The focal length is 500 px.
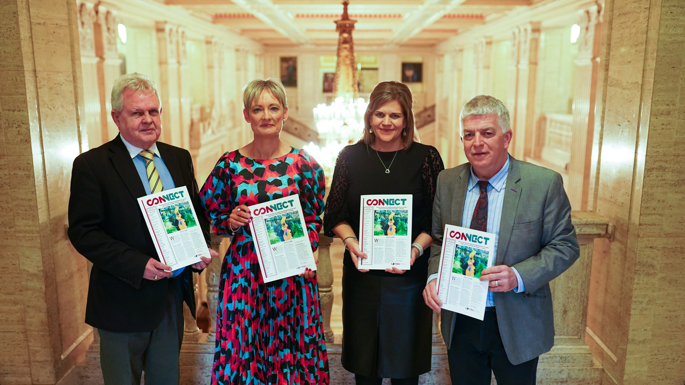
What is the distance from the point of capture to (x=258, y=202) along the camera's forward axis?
2.40m

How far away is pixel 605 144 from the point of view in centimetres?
328

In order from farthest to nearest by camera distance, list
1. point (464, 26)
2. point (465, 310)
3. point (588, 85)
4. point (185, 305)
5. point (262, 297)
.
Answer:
point (464, 26) > point (588, 85) > point (185, 305) > point (262, 297) > point (465, 310)

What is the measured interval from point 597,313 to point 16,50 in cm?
409

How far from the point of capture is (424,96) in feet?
86.7

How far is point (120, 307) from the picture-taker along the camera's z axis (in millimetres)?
2266

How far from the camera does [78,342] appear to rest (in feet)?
11.4

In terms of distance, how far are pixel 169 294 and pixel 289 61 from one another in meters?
24.4

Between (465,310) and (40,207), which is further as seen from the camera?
(40,207)

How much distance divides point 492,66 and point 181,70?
9.84 m

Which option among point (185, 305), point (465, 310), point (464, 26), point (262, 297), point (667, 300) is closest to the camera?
point (465, 310)

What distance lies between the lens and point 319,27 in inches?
690

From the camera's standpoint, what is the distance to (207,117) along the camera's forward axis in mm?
15094

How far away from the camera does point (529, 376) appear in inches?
88.4

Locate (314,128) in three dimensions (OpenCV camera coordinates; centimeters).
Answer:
(-133, -308, 2388)

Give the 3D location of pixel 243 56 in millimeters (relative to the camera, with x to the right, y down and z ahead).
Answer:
(-3896, -5360, 19531)

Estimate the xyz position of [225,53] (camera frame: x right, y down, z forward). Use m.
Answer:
(-4.25, -5.07, 18.11)

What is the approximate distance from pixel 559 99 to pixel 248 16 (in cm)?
881

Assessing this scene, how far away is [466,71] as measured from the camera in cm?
1866

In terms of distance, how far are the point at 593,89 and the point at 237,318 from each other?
8184 mm

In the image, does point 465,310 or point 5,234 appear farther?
point 5,234

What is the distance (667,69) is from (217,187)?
102 inches
